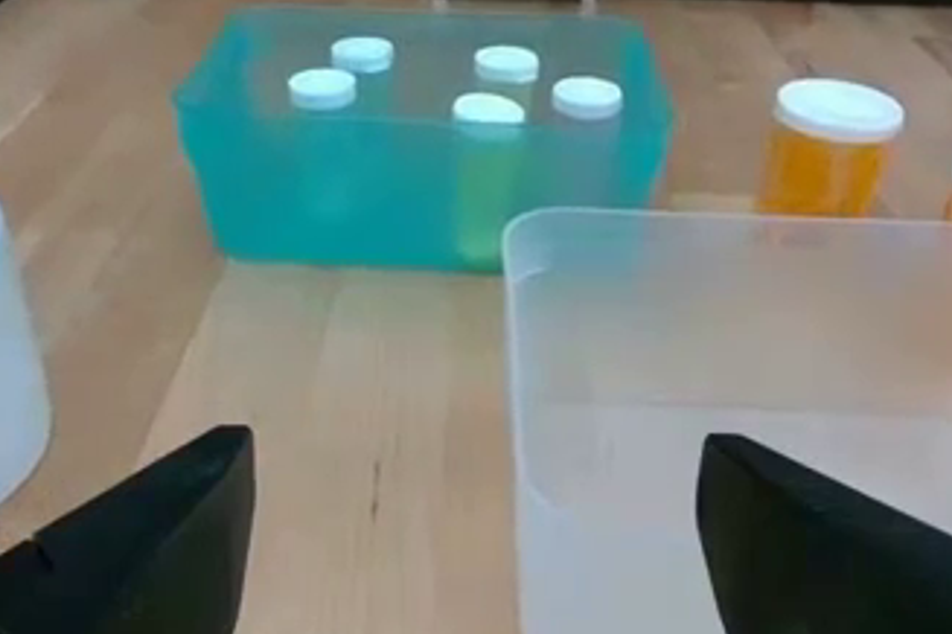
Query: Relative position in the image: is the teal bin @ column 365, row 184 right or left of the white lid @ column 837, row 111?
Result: Left.
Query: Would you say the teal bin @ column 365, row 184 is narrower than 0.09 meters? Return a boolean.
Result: False
